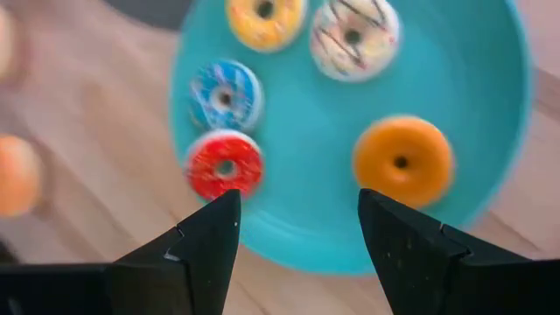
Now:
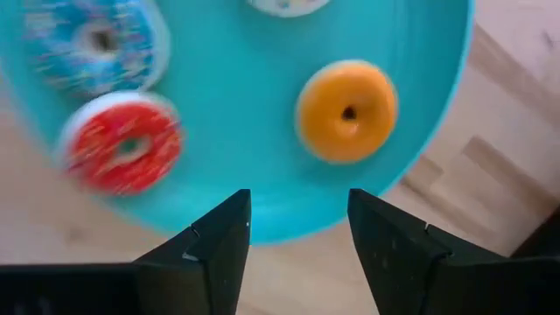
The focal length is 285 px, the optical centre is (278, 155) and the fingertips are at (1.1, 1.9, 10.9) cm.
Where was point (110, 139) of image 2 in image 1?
[213, 158]
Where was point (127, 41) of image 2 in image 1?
[238, 98]
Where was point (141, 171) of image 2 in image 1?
[231, 186]
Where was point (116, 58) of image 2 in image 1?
[230, 109]
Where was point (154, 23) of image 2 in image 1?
[255, 87]
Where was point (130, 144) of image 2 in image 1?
[227, 166]
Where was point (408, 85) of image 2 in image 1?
[468, 147]
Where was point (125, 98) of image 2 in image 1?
[228, 132]
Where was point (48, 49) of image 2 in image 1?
[197, 101]
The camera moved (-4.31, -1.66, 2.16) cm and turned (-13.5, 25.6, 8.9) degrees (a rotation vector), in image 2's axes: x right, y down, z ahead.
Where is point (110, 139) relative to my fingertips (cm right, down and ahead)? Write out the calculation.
Match in image 1: (213, 158)
Lens distortion: small
With the camera's turn undone = (213, 158) rotated by (13.5, -25.6, -8.9) degrees = (43, 106)
Disparity in x = 43 − 110 = -67 px
Pixels from centre = 43 − 278 = -235 px
Depth = (focal length × move right − pixels from centre × move ahead) ÷ disparity = (285 × (-4.31) − (-235) × 2.16) ÷ (-67) = (-1228.35 − (-507.6)) ÷ (-67) = -720.75 ÷ (-67) = 10.8 cm
Right of the camera = (x − centre x) × depth ÷ focal length = (110 − 278) × 10.8 ÷ 285 = -6.4 cm
Down from the camera = (y − centre y) × depth ÷ focal length = (139 − 155) × 10.8 ÷ 285 = -0.6 cm
From the fingertips = (right, down, depth) − fingertips = (-6.4, -0.6, 10.8) − (1.1, 1.9, 10.9) = (-7.5, -2.5, -0.1) cm
Between the fingers? no
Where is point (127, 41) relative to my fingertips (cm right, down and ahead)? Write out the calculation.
Match in image 1: (238, 98)
Lens distortion: small
With the camera's turn undone = (238, 98) rotated by (13.5, -25.6, -8.9) degrees = (59, 23)
Disparity in x = 59 − 127 = -68 px
Pixels from centre = 59 − 278 = -219 px
Depth = (focal length × move right − pixels from centre × move ahead) ÷ disparity = (285 × (-4.31) − (-219) × 2.16) ÷ (-68) = (-1228.35 − (-473.04)) ÷ (-68) = -755.31 ÷ (-68) = 11.1 cm
Right of the camera = (x − centre x) × depth ÷ focal length = (127 − 278) × 11.1 ÷ 285 = -5.9 cm
Down from the camera = (y − centre y) × depth ÷ focal length = (41 − 155) × 11.1 ÷ 285 = -4.4 cm
From the fingertips = (right, down, depth) − fingertips = (-5.9, -4.4, 11.1) − (1.1, 1.9, 10.9) = (-7.0, -6.3, 0.2) cm
Between the fingers? no
